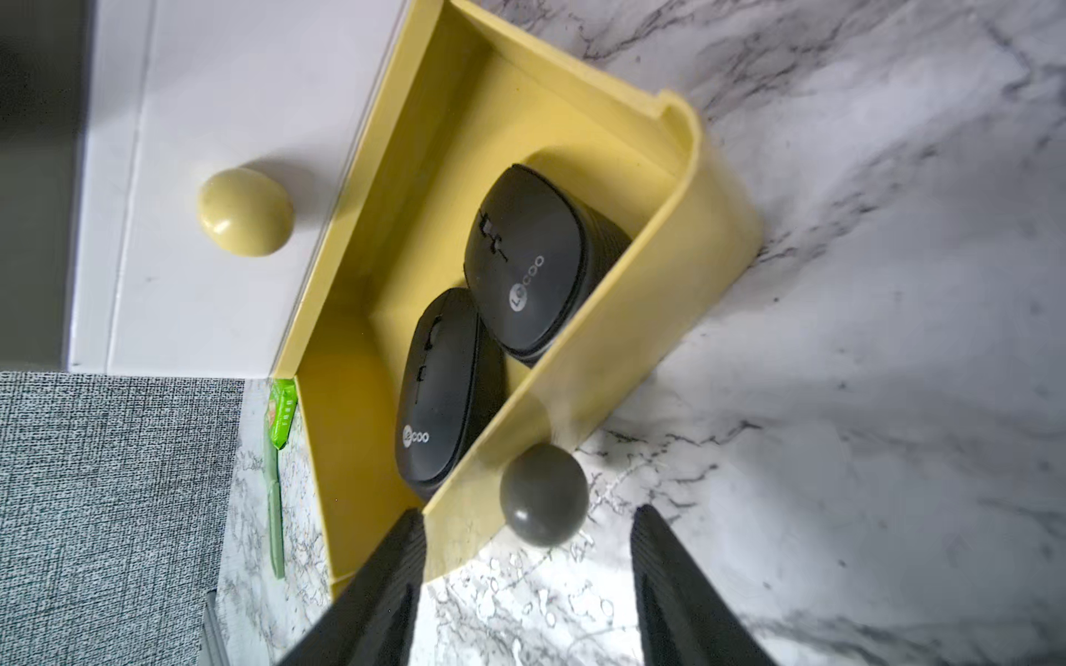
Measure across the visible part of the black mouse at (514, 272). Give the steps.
Real span ~ 5.4 cm
Opposite edges: (481, 316), (574, 197)
Span in the image = sqrt((574 - 481)**2 + (316 - 197)**2) = 151 px
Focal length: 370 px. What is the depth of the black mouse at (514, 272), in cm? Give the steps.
Depth = focal length * real span / span in the image = 370 * 5.4 / 151 = 13.2 cm
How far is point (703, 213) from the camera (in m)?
0.08
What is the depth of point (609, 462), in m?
0.14
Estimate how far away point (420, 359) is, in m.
0.18
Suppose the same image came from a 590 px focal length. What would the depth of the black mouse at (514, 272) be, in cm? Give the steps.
Depth = focal length * real span / span in the image = 590 * 5.4 / 151 = 21.1 cm
